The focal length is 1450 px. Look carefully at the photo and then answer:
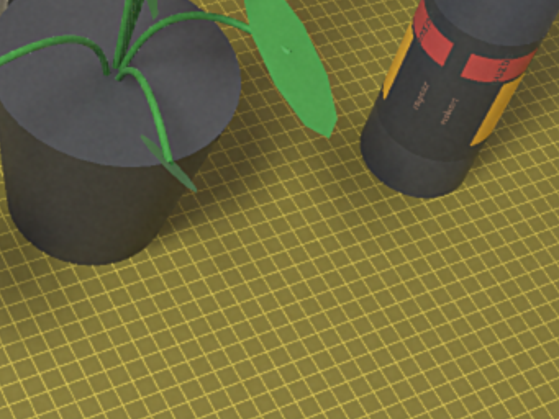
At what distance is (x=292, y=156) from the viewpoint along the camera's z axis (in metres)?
0.949

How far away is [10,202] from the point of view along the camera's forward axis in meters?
0.849

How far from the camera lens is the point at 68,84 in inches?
30.51

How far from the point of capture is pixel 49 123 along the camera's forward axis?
2.482 feet

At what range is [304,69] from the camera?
0.700m

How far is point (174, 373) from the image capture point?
83.2cm

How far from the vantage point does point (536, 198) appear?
978 mm

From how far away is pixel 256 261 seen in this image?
893 mm

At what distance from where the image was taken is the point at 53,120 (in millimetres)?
758
